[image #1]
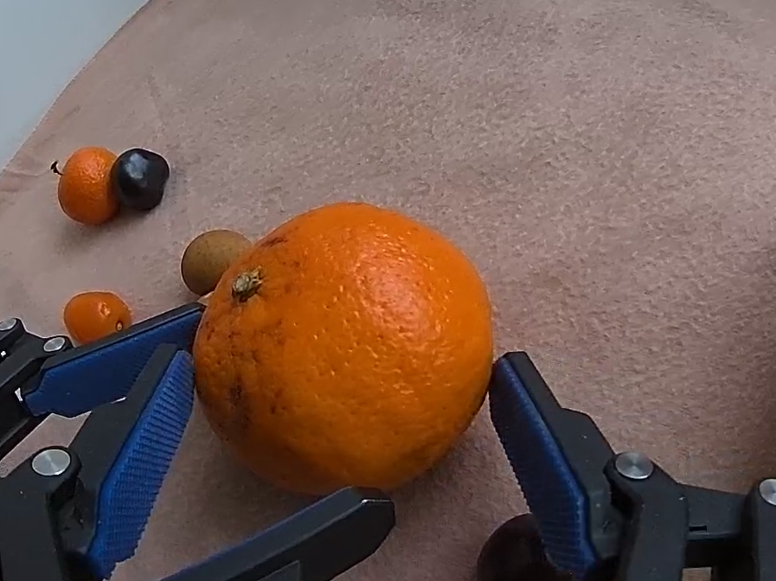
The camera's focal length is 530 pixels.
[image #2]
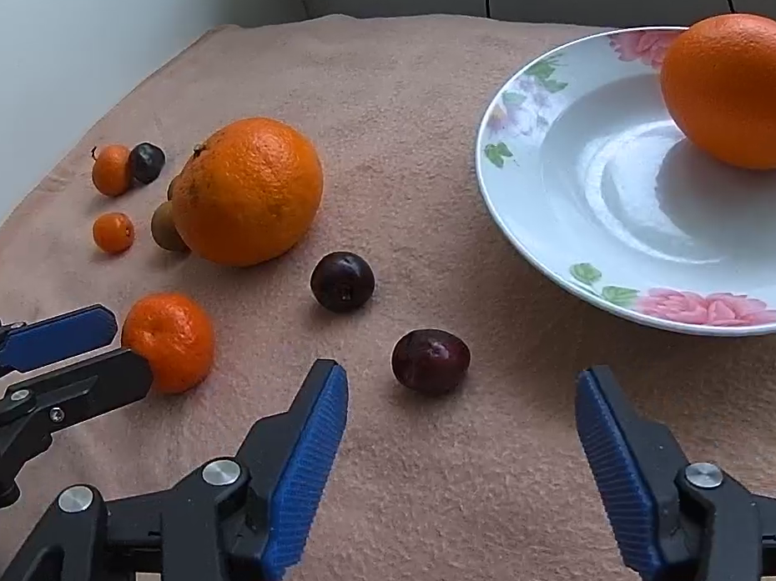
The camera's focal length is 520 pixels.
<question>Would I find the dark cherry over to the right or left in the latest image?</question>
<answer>left</answer>
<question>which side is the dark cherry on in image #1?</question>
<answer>right</answer>
